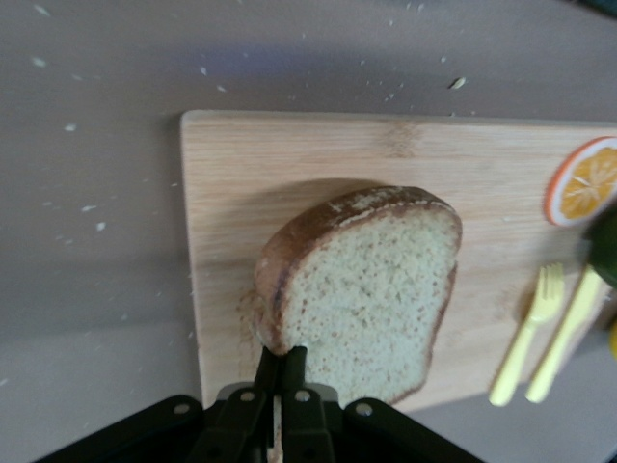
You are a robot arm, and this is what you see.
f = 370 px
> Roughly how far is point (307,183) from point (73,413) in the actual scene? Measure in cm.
19.6 cm
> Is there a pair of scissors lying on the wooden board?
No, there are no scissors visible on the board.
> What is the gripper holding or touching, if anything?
A slice of bread
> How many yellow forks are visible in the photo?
One fork
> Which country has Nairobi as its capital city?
Nairobi is the capital city of Kenya.
